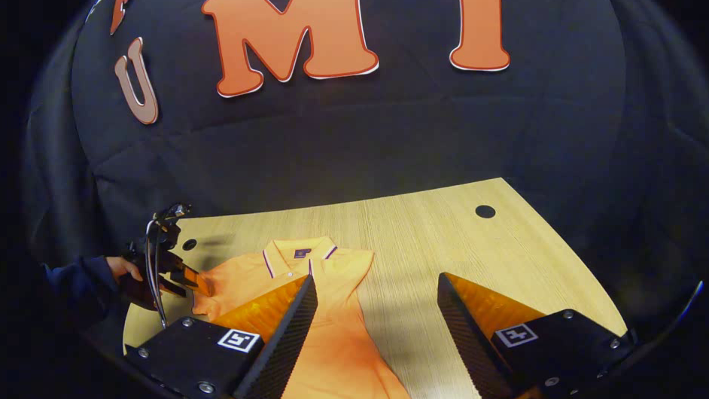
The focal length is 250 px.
Roughly how far is the shirt at x=338, y=359 from the table at x=526, y=261 in the actual scene? A rough figure will do. I get 42 centimetres.
Please tell me the depth of the table at x=526, y=261 as seen from the camera. A rough figure will do. Somewhere near 40 centimetres.
Tell me the distance between pixel x=179, y=187 and pixel x=503, y=138. A rough figure will do. Around 102 centimetres, point to point.
From where this photo was taken, how far away is the shirt at x=338, y=359? A rough figure will do. The camera is 31 centimetres from the shirt at x=338, y=359.
What's the depth of pixel x=353, y=234 in this frame? A rough figure will do. Roughly 59 centimetres from the viewpoint.
